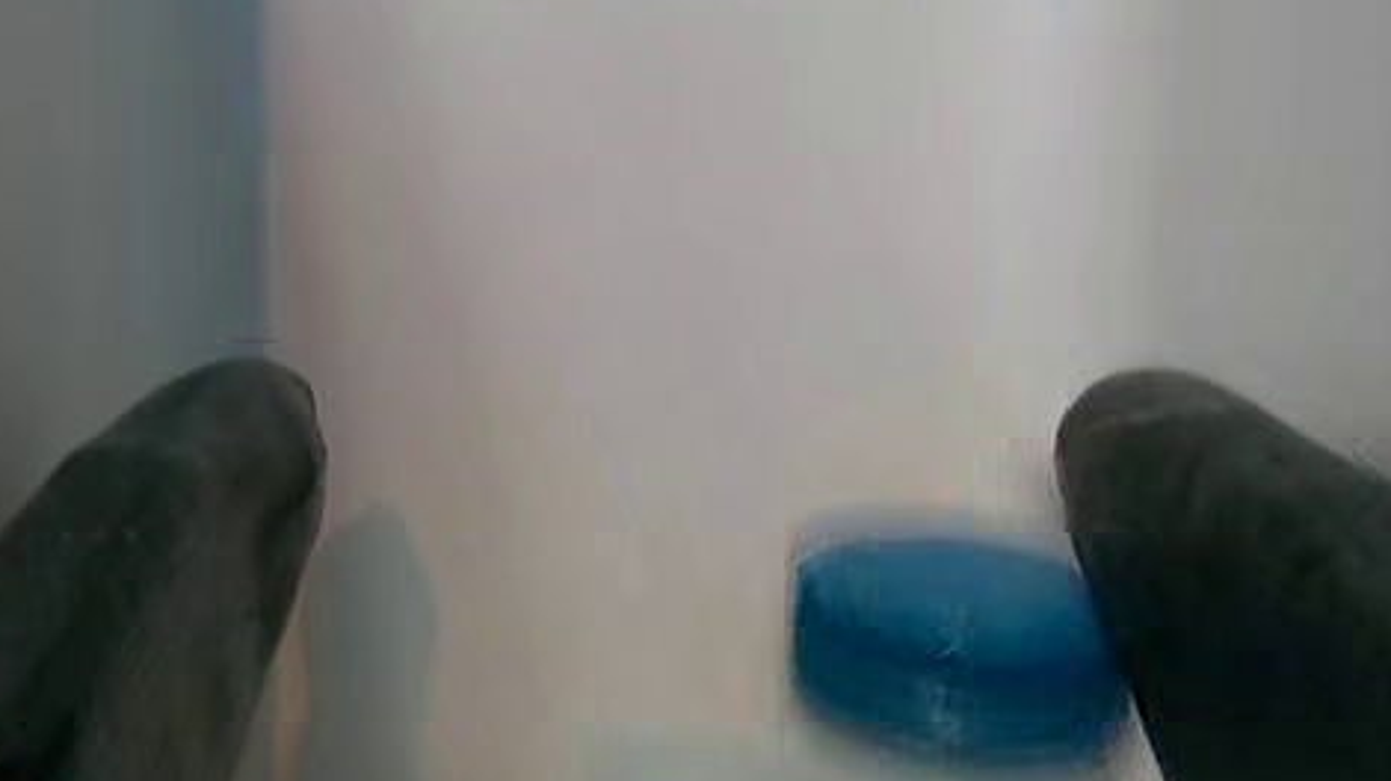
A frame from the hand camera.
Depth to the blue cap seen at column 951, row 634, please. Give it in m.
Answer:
It's about 0.089 m away.
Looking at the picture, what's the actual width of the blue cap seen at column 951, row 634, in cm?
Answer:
Best guess: 2.4 cm.
